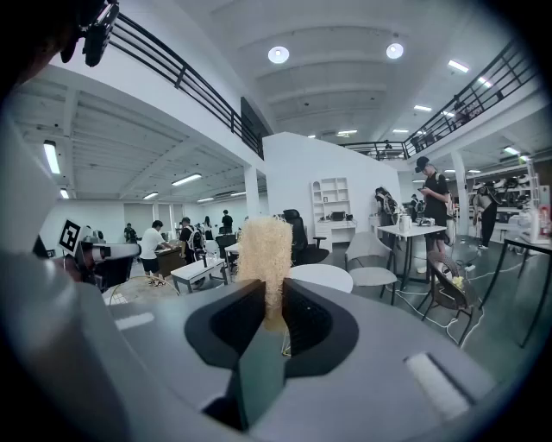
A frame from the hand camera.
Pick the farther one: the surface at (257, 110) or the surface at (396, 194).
surface at (257, 110)
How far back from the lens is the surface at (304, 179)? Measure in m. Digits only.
3.19
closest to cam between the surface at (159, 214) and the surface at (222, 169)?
surface at (222, 169)
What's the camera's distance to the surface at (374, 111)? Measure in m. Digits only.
3.58
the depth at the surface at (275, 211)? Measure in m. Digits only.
3.47
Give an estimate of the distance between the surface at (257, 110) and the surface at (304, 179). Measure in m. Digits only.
2.72
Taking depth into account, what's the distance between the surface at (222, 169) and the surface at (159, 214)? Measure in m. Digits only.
3.23
